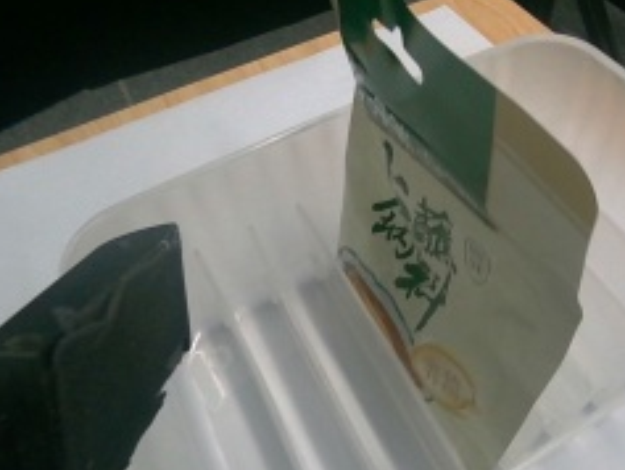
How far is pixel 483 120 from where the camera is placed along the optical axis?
0.349 ft

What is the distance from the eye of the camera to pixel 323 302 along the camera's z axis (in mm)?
285

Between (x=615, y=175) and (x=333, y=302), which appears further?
(x=333, y=302)

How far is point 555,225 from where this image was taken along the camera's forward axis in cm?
10.1

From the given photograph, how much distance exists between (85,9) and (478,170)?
1.274m

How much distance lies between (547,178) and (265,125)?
0.300 m

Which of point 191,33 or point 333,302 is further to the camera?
point 191,33

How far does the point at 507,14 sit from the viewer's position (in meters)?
0.441

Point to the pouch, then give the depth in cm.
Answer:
[457, 260], 16.4 cm

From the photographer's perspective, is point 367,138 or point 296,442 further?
point 296,442

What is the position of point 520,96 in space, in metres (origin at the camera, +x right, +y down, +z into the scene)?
(0.101, -0.067, 0.266)

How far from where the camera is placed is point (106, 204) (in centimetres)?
35.4

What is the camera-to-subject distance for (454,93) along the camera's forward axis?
0.114 metres

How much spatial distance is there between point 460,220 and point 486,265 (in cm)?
1.4

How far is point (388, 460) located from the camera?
0.784 ft

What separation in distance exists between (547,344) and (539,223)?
0.142ft

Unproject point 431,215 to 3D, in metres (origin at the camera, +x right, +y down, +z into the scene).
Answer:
(0.035, -0.006, 0.164)

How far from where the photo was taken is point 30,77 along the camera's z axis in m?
1.273
